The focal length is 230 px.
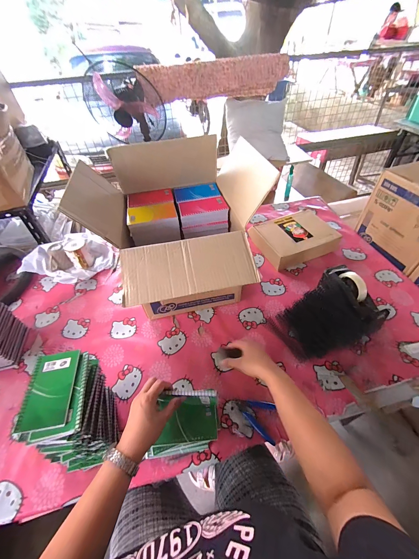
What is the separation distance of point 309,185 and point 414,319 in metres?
1.42

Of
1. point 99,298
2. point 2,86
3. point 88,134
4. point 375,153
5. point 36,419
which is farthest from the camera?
point 375,153

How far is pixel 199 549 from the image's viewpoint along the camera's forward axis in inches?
10.11

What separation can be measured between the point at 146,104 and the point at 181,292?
132.6 centimetres

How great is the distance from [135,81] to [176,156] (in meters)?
0.98

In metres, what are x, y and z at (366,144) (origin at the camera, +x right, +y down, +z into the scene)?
(1.344, -1.159, 2.006)

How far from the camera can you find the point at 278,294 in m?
0.80

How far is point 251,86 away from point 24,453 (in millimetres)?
2041

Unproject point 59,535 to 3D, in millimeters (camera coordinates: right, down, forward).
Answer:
(-203, 346, 316)

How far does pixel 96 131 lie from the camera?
157.5 centimetres

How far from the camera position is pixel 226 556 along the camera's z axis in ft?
0.79

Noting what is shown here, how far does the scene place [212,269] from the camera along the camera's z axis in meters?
0.52

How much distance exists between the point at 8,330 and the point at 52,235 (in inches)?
24.42

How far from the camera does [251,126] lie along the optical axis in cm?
159.9

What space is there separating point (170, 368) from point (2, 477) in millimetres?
408

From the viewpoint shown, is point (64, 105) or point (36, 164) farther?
point (64, 105)

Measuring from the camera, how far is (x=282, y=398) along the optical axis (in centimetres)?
45.6

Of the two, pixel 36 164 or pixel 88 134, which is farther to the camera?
pixel 88 134

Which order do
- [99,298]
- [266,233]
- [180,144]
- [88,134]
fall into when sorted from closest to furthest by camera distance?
1. [180,144]
2. [99,298]
3. [266,233]
4. [88,134]

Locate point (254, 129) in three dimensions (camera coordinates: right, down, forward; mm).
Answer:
(310, -1030, 1610)

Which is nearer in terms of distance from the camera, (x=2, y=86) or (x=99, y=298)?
(x=99, y=298)

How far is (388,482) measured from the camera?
1.00 metres

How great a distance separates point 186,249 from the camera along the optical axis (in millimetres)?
539
